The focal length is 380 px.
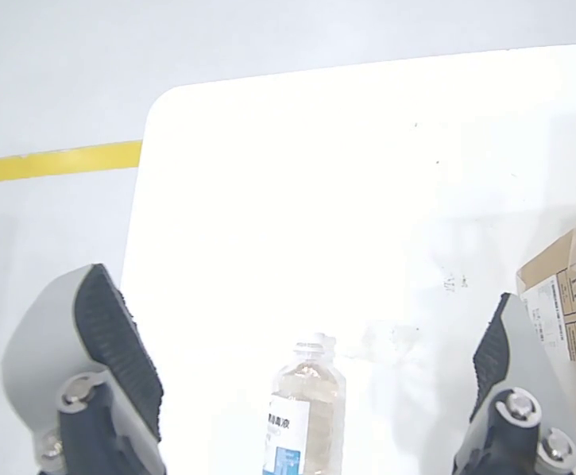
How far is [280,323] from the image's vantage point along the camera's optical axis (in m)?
0.426

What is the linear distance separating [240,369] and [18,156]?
153.7 cm

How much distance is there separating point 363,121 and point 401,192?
4.12 inches

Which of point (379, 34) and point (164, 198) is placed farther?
point (379, 34)

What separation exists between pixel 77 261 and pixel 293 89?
108.4 cm

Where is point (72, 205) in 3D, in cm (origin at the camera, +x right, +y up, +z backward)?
(-75.2, 11.2, -136.6)

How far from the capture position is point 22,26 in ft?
5.680

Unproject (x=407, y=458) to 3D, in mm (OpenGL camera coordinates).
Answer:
(119, -220, -350)

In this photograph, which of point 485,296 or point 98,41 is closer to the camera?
point 485,296

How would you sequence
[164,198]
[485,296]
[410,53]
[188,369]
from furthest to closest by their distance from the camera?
1. [410,53]
2. [164,198]
3. [188,369]
4. [485,296]

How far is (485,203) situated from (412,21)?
3.478 feet

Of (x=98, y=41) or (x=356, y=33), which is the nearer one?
(x=356, y=33)

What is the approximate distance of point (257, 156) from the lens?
49.9 centimetres

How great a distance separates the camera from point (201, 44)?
142.2cm

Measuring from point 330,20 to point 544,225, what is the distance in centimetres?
116.8

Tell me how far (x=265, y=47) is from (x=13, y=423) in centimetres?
148.7

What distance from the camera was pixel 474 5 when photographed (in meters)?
1.188

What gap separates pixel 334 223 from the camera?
445mm

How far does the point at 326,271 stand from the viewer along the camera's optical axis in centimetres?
43.0

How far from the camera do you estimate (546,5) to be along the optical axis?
1.127 meters

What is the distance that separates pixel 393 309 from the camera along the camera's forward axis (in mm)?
398

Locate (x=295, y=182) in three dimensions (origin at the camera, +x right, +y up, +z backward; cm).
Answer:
(0.9, 6.7, -47.5)

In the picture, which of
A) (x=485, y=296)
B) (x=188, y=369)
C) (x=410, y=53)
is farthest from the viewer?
(x=410, y=53)
